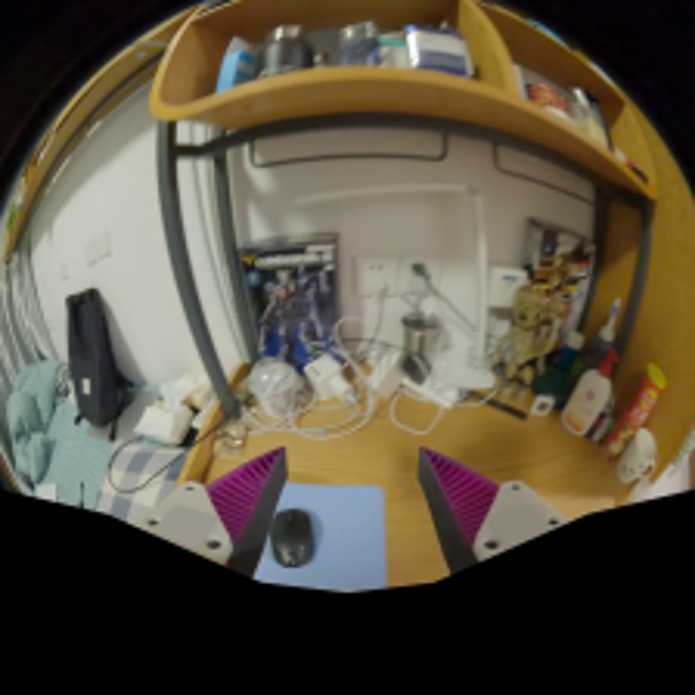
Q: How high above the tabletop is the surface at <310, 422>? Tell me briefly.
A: The surface at <310, 422> is 0.000 metres above the tabletop.
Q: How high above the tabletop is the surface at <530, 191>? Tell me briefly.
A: Measured up from the tabletop, the surface at <530, 191> is at 0.430 metres.
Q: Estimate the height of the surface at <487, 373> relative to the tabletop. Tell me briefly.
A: Relative to the tabletop, the height of the surface at <487, 373> is 0.019 metres.
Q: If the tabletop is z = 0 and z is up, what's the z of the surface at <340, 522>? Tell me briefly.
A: Measured up from the tabletop, the surface at <340, 522> is at 0.000 metres.
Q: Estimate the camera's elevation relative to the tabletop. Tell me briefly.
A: The camera is 0.409 metres above the tabletop.
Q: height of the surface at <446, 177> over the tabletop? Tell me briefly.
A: Measured up from the tabletop, the surface at <446, 177> is at 0.425 metres.
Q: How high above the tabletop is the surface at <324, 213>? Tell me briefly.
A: Measured up from the tabletop, the surface at <324, 213> is at 0.350 metres.
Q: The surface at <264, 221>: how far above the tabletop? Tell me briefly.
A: The surface at <264, 221> is 0.348 metres above the tabletop.
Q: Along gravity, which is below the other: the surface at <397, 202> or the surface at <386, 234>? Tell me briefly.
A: The one that's lower is the surface at <386, 234>.
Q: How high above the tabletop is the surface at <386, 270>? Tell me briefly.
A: Relative to the tabletop, the height of the surface at <386, 270> is 0.224 metres.
